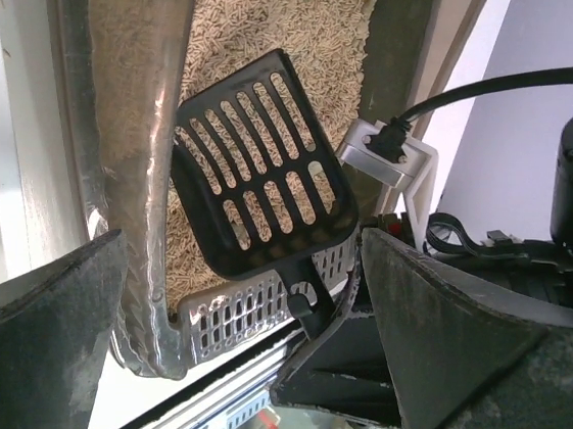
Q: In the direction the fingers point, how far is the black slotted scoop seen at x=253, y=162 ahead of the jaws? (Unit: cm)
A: Along the gripper's pointing direction, the black slotted scoop seen at x=253, y=162 lies ahead of the fingertips by 8.9 cm.
